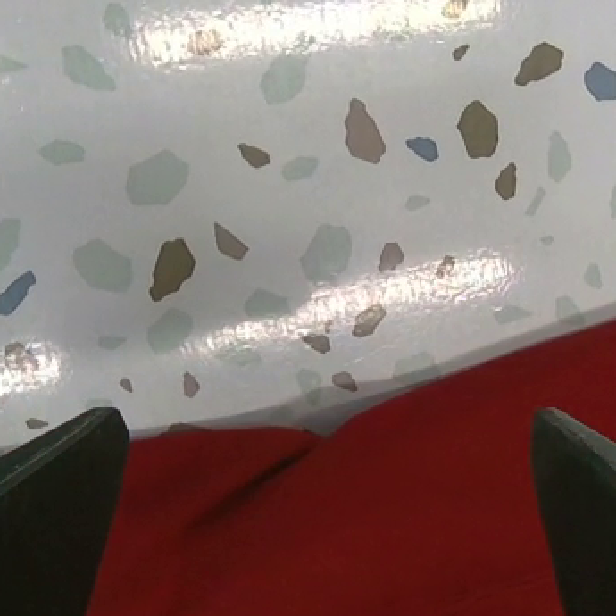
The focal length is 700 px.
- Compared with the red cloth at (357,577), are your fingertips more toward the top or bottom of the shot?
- top
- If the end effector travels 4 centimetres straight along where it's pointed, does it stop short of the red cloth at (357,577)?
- no
